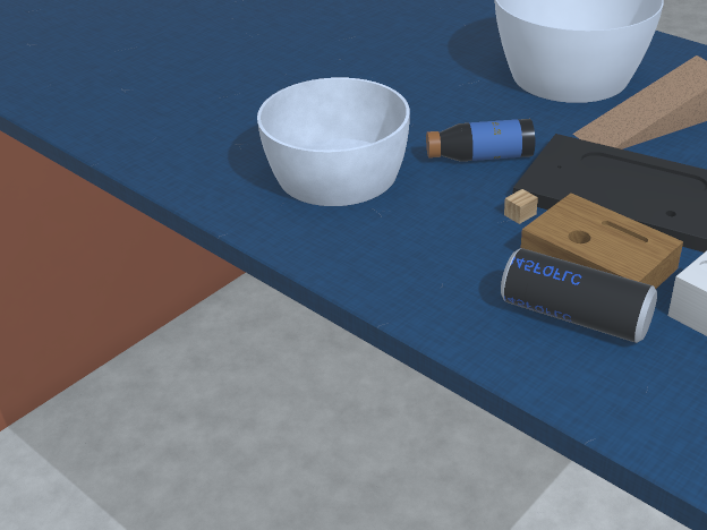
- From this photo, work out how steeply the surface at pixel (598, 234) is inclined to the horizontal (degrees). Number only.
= 0
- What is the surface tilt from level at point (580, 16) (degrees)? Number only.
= 73
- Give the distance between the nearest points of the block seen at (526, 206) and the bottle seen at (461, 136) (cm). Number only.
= 8.2
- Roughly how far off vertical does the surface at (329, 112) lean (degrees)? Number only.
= 12
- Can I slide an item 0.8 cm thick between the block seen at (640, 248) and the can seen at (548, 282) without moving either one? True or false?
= False
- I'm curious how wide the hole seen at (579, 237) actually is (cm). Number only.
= 2.2
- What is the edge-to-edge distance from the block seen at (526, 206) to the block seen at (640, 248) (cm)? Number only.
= 3.0
